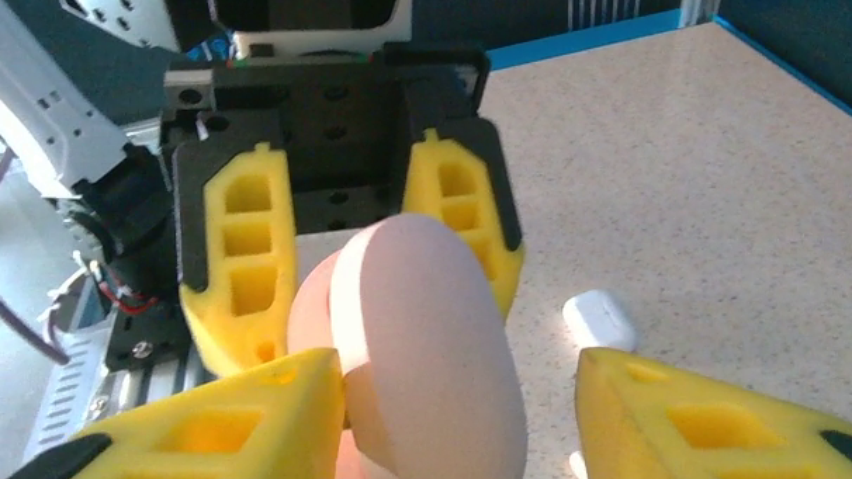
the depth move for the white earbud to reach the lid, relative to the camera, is closer
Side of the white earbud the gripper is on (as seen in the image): left
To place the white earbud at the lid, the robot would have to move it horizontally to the left in the image.
